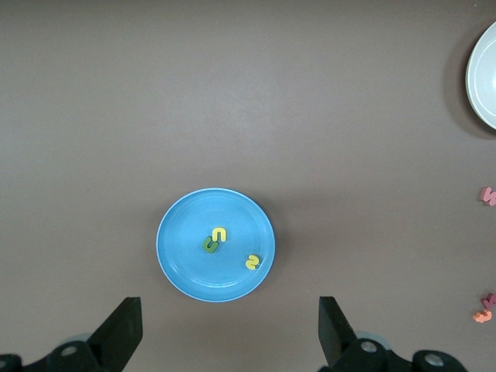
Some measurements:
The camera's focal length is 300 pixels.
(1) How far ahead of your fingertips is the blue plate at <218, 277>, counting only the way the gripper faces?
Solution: roughly 35.5cm
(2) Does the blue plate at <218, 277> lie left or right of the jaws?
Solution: left
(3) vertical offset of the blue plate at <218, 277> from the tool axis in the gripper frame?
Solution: down 12.4cm
